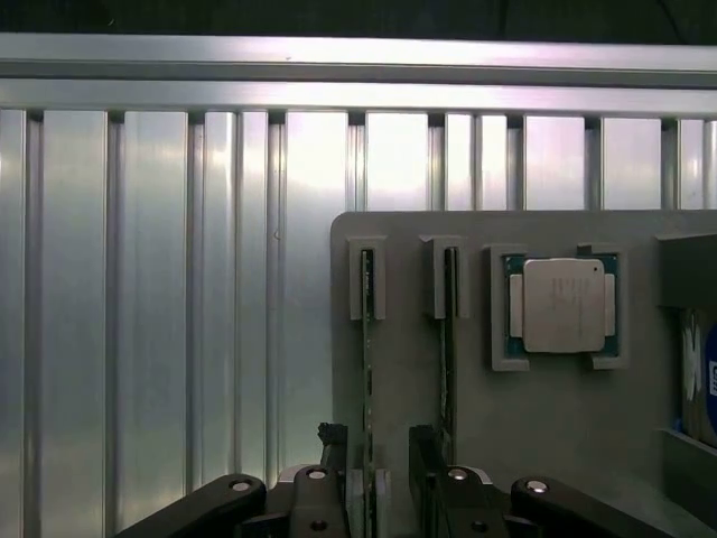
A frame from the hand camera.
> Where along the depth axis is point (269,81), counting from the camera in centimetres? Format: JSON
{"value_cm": 22.3}
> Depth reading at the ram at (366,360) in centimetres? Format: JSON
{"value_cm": 19.5}
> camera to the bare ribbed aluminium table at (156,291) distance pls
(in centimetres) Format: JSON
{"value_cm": 21.7}
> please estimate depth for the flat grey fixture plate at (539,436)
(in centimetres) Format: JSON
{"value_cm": 21.2}
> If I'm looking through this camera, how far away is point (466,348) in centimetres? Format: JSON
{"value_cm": 21.1}
